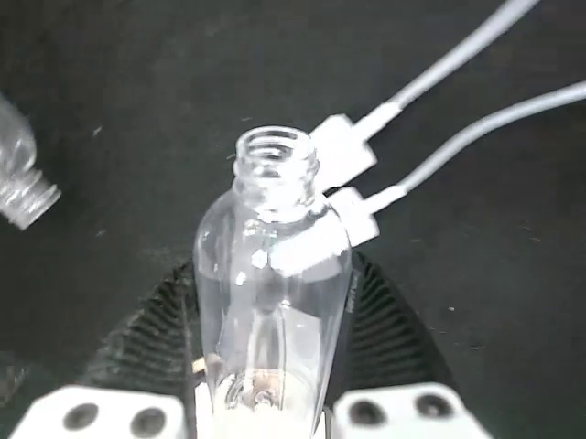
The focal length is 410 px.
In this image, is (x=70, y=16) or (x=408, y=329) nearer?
(x=408, y=329)

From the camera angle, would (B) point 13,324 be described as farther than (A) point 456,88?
Yes

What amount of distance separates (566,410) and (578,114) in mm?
168

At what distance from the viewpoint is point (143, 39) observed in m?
0.15

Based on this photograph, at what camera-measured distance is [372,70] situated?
152 mm

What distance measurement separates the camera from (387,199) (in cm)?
17.3

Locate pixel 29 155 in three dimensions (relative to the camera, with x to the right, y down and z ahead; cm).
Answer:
(-10.2, -2.4, 16.5)

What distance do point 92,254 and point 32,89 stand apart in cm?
7.6

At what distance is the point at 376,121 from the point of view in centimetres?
15.7

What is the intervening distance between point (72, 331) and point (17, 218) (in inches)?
3.30

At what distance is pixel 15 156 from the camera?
16.2 cm

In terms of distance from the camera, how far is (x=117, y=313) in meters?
0.21

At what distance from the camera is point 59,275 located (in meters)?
0.20

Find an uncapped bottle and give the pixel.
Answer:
(275, 175)

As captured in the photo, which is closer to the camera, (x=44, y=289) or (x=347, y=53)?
(x=347, y=53)

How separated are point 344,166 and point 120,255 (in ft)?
0.37

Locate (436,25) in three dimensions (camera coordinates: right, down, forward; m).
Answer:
(0.051, -0.066, 0.144)

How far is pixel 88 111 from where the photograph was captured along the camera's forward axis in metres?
0.17
